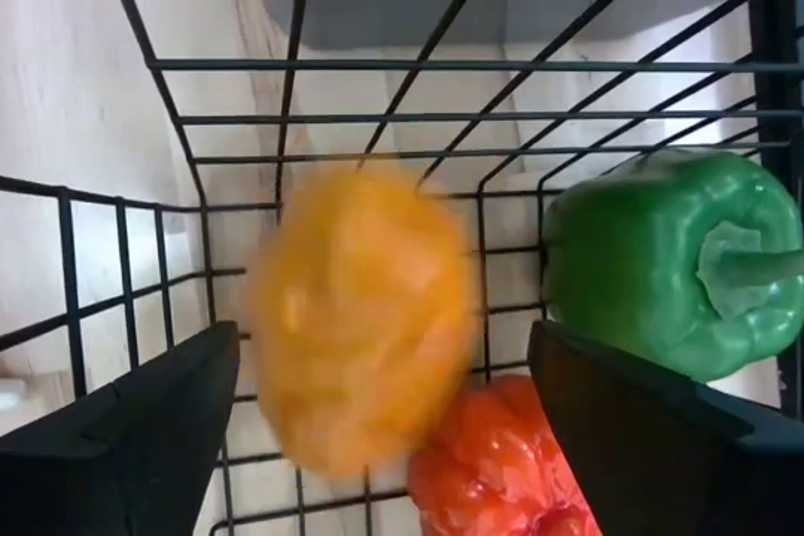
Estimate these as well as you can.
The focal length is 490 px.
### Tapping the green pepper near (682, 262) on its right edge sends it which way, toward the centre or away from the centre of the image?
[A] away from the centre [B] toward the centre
[B]

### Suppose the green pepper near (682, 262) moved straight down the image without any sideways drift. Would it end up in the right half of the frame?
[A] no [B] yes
[B]

